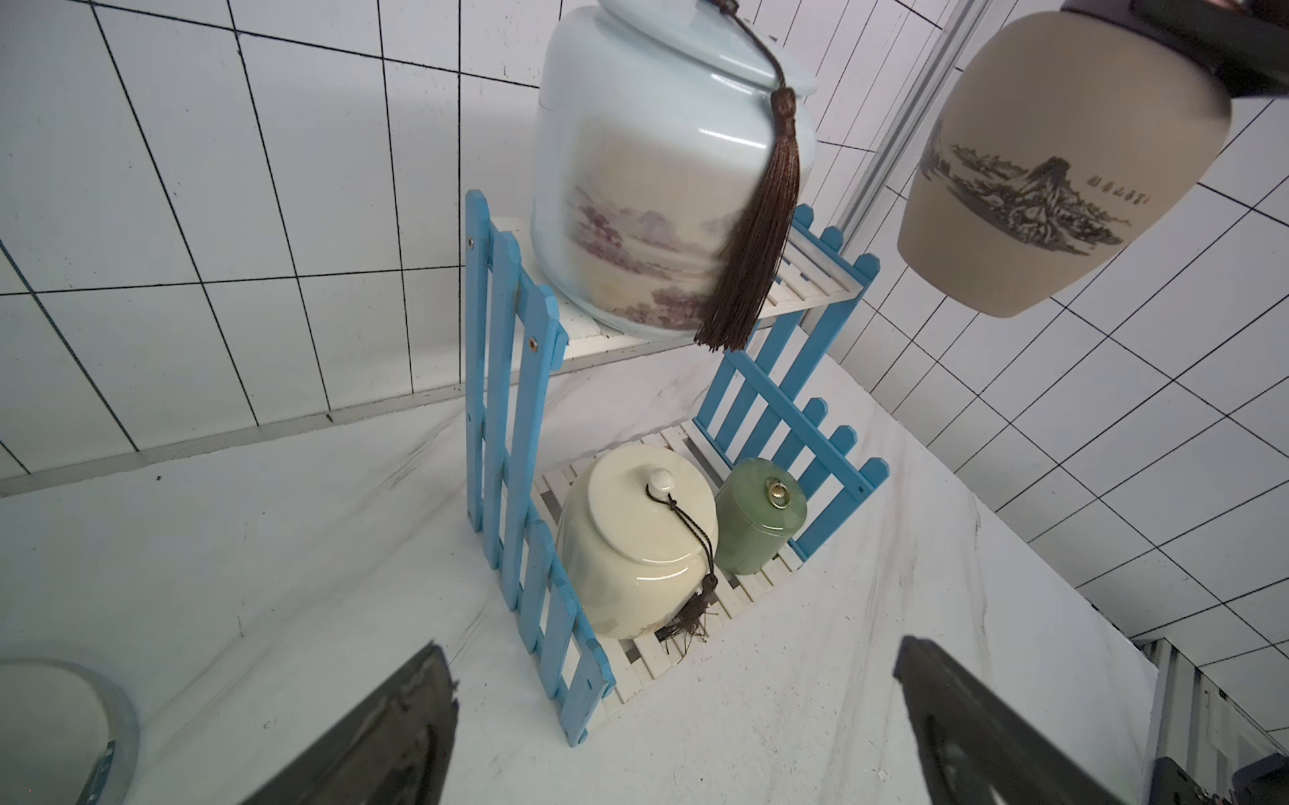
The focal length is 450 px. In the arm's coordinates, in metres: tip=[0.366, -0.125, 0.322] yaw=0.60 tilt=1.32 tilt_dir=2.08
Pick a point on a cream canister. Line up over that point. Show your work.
Cream canister: at (639, 545)
Spot straight below the gripper: below the picture
Offset right in the picture ≈ 0.038 m
Offset up in the picture ≈ 0.129 m
Picture right, in the arm's axes = (cos(yaw), sin(yaw)) = (cos(0.60), sin(0.60)) = (0.825, 0.565)
Picture up, in the arm's axes = (-sin(yaw), cos(yaw)) = (-0.565, 0.825)
Move = offset right × picture right + offset up × picture up = 0.038 × (0.825, 0.565) + 0.129 × (-0.565, 0.825) = (-0.042, 0.128) m
Target = tip + move = (0.366, -0.125) + (-0.042, 0.128) = (0.324, 0.003) m
Distance to move = √((-0.042)² + 0.128²) = 0.135 m
Already lined up (within 0.02 m)? 0.135 ≥ 0.02, so no
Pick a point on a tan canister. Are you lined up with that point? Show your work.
Tan canister: at (1032, 189)
Spot straight below the gripper: below the picture
Offset right in the picture ≈ 0.149 m
Offset up in the picture ≈ 0.175 m
Picture right, in the arm's axes = (cos(yaw), sin(yaw)) = (cos(0.60), sin(0.60)) = (0.825, 0.565)
Picture up, in the arm's axes = (-sin(yaw), cos(yaw)) = (-0.565, 0.825)
Move = offset right × picture right + offset up × picture up = 0.149 × (0.825, 0.565) + 0.175 × (-0.565, 0.825) = (0.024, 0.229) m
Target = tip + move = (0.366, -0.125) + (0.024, 0.229) = (0.390, 0.104) m
Distance to move = √(0.024² + 0.229²) = 0.230 m
Lined up (within 0.02 m)? 0.230 ≥ 0.02, so no
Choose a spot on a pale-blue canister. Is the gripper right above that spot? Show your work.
Pale-blue canister: at (662, 176)
Spot straight below the gripper: below the picture
Offset right in the picture ≈ -0.015 m
Offset up in the picture ≈ 0.134 m
Picture right, in the arm's axes = (cos(yaw), sin(yaw)) = (cos(0.60), sin(0.60)) = (0.825, 0.565)
Picture up, in the arm's axes = (-sin(yaw), cos(yaw)) = (-0.565, 0.825)
Move = offset right × picture right + offset up × picture up = -0.015 × (0.825, 0.565) + 0.134 × (-0.565, 0.825) = (-0.088, 0.102) m
Target = tip + move = (0.366, -0.125) + (-0.088, 0.102) = (0.278, -0.023) m
Distance to move = √((-0.088)² + 0.102²) = 0.135 m
Lined up (within 0.02 m)? 0.135 ≥ 0.02, so no
